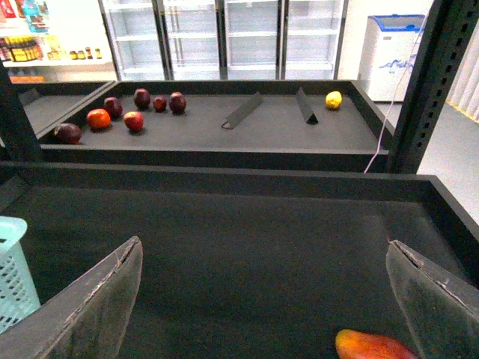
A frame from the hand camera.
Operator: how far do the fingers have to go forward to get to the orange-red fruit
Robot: 0.177 m
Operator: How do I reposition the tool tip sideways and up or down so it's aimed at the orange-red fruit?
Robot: right: 0.188 m; down: 0.352 m
